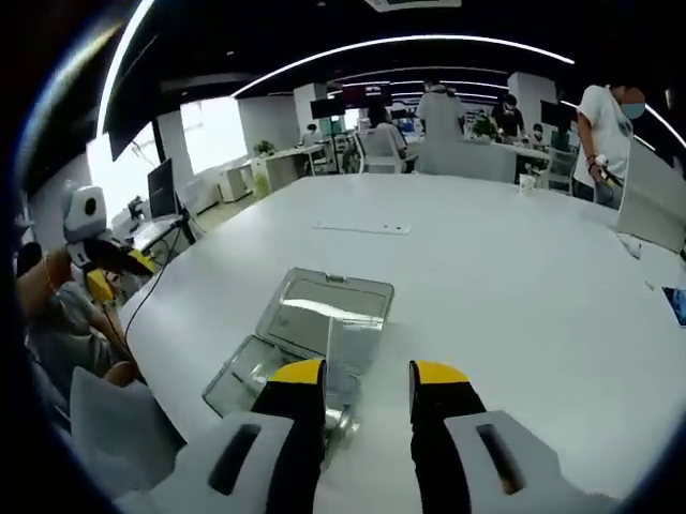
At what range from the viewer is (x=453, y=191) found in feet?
2.567

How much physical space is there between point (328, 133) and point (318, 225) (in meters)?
4.014

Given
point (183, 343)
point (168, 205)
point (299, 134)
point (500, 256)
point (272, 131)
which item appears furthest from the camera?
point (299, 134)

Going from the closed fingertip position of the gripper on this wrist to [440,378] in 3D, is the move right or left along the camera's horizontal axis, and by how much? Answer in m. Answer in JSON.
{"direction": "right", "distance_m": 0.023}

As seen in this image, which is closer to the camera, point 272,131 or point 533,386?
point 533,386

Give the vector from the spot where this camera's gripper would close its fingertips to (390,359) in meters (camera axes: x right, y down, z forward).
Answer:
(0.028, 0.071, 0.141)

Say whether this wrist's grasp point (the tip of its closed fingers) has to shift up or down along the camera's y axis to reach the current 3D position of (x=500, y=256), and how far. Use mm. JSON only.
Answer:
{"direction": "up", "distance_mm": 64}

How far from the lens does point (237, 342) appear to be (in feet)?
1.021

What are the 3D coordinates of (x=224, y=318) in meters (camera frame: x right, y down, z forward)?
(-0.253, 0.109, 0.358)

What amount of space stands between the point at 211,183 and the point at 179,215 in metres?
4.386

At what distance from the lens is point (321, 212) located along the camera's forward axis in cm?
72.9

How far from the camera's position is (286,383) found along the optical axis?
0.261ft

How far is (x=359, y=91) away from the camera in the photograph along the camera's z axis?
7.420 feet

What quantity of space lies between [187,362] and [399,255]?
0.462m

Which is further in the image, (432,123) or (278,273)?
(432,123)

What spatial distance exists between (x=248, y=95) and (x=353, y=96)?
391.7 cm

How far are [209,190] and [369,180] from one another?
4.538 m

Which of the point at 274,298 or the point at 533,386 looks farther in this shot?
the point at 274,298

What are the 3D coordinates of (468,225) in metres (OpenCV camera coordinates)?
(0.288, -0.093, 0.543)

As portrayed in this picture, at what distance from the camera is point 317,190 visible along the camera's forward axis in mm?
980

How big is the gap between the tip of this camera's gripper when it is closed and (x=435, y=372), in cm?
4.6

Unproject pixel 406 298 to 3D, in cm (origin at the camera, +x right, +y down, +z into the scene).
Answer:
(7.6, 6.1, 35.8)

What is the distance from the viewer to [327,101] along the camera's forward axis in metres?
3.139

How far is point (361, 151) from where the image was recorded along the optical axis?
2.203m

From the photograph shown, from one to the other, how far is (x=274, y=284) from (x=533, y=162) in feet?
10.078

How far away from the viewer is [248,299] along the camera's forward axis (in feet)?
1.314

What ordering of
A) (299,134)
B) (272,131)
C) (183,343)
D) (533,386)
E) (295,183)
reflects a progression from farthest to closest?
(299,134)
(272,131)
(295,183)
(183,343)
(533,386)
